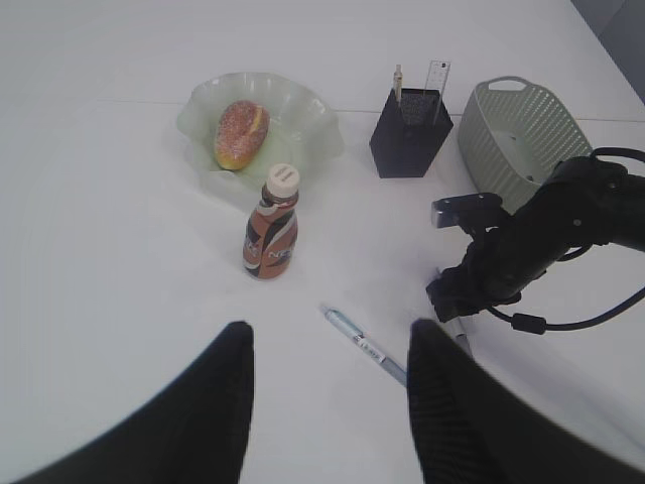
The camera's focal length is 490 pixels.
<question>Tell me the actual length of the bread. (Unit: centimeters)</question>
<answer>9.6</answer>
